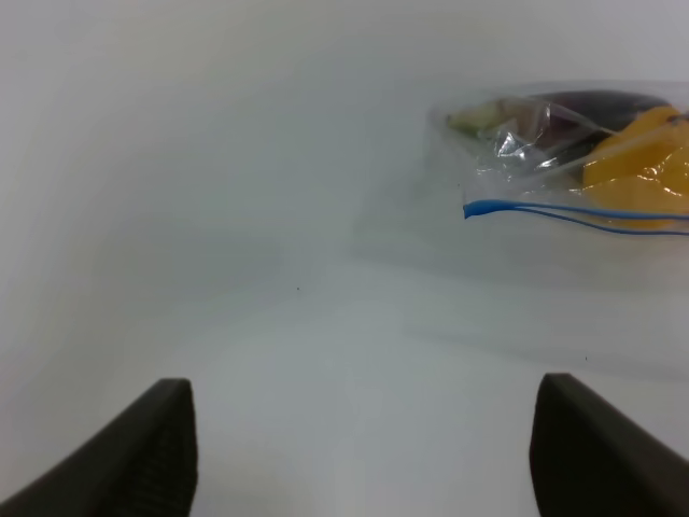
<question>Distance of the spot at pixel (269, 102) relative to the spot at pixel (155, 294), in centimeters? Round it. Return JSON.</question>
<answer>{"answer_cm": 19}</answer>
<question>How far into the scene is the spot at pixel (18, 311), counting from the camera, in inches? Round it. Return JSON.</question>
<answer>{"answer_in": 15}</answer>
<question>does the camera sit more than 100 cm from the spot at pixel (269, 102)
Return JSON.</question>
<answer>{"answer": false}</answer>
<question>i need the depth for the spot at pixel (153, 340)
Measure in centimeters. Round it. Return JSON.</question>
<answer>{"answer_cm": 37}</answer>
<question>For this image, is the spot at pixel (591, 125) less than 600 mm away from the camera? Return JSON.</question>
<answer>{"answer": true}</answer>
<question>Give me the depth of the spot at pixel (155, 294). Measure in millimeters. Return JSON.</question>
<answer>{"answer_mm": 388}</answer>
